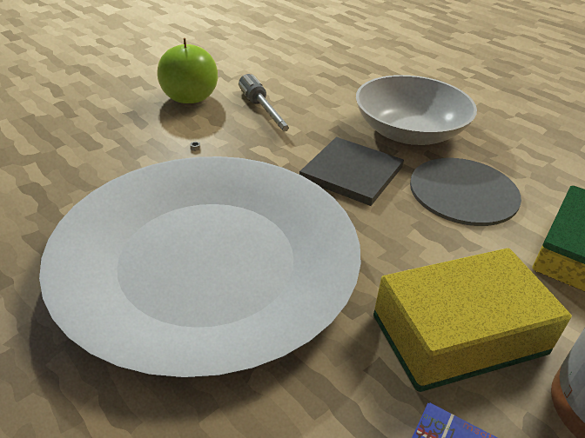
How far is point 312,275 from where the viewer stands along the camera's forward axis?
1.300ft

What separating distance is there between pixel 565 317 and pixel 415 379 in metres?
0.10

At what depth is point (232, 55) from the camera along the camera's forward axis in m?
0.72

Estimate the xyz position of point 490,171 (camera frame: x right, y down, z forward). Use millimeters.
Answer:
(193, -46, 522)

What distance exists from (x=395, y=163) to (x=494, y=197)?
95 millimetres

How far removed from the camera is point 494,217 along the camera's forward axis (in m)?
0.47

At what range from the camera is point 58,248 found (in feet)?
1.29

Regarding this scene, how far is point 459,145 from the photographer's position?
1.852 feet

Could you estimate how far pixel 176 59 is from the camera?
568 millimetres

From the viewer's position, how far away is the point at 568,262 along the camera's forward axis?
1.316 feet

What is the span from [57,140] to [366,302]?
359mm

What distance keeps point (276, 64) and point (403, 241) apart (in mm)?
358

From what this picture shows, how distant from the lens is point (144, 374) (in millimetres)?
337

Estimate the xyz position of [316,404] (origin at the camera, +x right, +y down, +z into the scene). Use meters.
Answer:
(0.015, 0.114, 0.327)

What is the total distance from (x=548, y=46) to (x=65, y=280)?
73.8 centimetres

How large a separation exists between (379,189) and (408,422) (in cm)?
22.2

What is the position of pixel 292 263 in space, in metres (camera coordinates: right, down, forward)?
(0.000, 0.035, 0.413)

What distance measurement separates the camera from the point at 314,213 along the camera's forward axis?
1.461 feet
